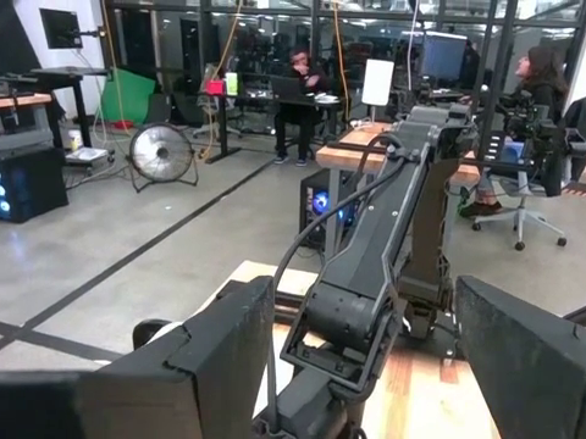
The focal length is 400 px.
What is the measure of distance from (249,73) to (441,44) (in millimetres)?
2191

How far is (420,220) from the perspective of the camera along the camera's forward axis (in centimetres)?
52.5

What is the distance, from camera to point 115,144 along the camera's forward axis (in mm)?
4863

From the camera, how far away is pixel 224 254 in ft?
8.999

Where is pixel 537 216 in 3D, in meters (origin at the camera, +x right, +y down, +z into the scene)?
(2.127, -0.027, 3.232)

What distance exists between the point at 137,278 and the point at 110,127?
344.8 centimetres

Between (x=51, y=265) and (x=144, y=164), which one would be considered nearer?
(x=51, y=265)

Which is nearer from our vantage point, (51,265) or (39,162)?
(51,265)

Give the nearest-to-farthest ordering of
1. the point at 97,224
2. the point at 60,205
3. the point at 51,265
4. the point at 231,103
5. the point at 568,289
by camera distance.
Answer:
the point at 568,289 → the point at 51,265 → the point at 97,224 → the point at 60,205 → the point at 231,103

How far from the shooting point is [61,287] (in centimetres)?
235.9

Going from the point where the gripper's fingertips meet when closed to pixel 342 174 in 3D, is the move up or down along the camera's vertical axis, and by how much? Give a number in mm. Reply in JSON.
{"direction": "up", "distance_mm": 255}

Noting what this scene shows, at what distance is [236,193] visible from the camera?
3.870 metres

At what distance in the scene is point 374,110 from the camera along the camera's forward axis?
2.520m

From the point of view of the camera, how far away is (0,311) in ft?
7.031

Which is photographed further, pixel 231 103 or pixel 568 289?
pixel 231 103

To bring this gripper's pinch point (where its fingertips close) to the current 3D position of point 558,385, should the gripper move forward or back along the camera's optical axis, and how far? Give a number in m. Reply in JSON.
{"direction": "back", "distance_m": 0.047}

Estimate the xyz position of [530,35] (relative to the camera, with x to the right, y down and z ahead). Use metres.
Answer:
(2.514, -1.951, 3.947)

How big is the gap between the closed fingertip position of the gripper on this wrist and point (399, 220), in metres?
0.260

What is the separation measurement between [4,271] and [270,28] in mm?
3591

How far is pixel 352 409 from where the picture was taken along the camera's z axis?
34.0 cm

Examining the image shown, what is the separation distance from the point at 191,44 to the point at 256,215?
2.752 meters

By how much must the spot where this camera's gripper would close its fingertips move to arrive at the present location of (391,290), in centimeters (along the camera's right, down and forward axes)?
(6.3, 4.0, 22.0)

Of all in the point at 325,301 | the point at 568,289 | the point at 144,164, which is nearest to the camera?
the point at 325,301

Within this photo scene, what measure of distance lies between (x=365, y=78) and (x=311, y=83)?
1754 millimetres

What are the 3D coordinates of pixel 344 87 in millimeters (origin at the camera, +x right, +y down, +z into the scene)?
(569, -1433, 4254)

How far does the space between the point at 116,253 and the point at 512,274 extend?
2.659 metres

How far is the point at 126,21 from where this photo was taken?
4.970m
